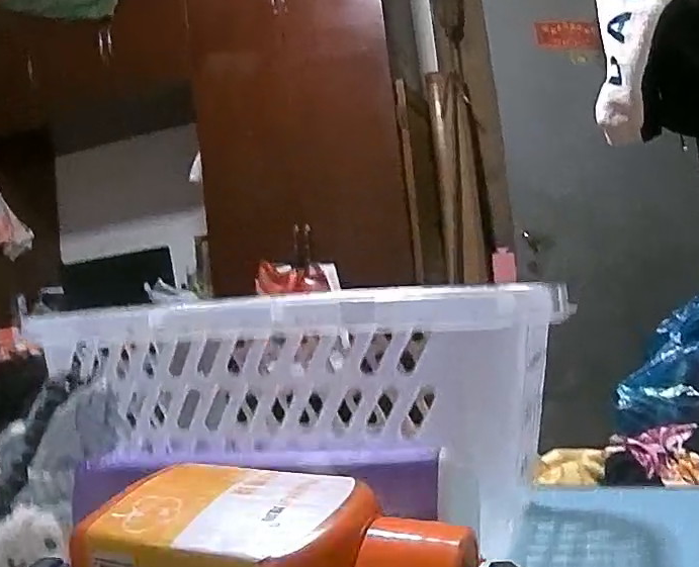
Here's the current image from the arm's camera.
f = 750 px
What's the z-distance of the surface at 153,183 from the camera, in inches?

Approximately 136.4 inches

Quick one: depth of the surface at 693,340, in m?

Approximately 1.683 metres

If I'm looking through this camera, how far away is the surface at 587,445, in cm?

Approximately 272.4 centimetres

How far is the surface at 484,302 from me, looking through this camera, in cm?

Approximately 30.2 centimetres

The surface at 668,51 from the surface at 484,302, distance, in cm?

Approximately 118.3 centimetres

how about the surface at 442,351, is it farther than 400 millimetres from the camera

No

